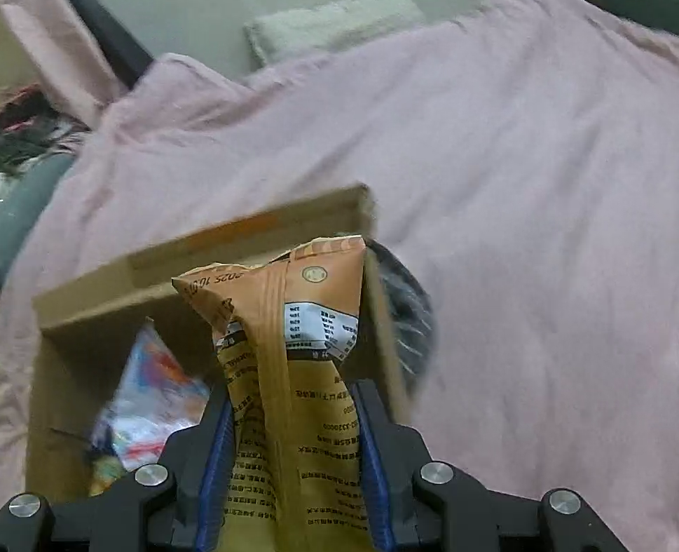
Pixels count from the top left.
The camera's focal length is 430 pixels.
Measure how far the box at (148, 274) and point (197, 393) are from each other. 9.4 inches
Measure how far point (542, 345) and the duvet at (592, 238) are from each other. 5.4 inches
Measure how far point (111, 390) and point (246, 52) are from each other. 56.9 inches
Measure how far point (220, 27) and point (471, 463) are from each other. 63.4 inches
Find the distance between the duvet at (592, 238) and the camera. 14.7 inches
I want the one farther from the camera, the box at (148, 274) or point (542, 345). the box at (148, 274)
